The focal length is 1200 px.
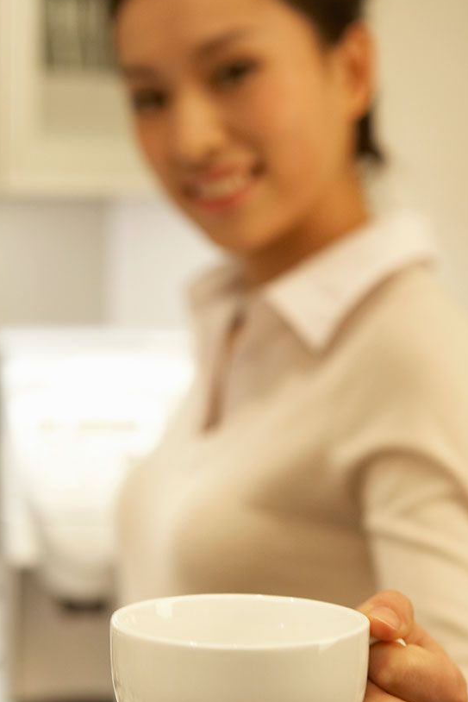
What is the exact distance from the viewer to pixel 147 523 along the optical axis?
579 mm

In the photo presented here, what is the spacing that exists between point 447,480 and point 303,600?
0.11 metres

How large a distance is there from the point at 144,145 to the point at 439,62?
6.3 inches

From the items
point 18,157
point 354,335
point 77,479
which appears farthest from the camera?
point 18,157

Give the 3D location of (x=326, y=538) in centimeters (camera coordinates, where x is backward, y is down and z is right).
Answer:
(-40, 6, 3)

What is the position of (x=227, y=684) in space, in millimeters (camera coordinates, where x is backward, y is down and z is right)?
(-237, 66, -1)

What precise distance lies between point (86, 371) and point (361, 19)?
357mm

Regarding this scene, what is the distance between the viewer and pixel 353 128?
537mm

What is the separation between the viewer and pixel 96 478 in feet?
2.41

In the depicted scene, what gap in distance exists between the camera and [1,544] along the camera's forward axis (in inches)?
32.1

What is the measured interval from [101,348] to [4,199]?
0.58m

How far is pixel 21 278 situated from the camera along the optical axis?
1.42 metres

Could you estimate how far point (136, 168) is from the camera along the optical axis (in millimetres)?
1068

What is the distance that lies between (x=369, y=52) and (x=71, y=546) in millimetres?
374

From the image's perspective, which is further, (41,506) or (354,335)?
(41,506)

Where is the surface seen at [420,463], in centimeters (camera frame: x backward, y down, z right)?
(-38, 4, 6)

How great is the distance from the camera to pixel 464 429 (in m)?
0.38

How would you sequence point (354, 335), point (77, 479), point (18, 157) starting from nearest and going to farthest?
1. point (354, 335)
2. point (77, 479)
3. point (18, 157)

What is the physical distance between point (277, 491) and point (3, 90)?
0.68 meters

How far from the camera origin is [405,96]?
49cm

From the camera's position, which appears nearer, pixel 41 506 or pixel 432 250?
pixel 432 250

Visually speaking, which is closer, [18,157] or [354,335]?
[354,335]

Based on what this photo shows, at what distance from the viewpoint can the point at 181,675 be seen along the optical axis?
0.24 meters
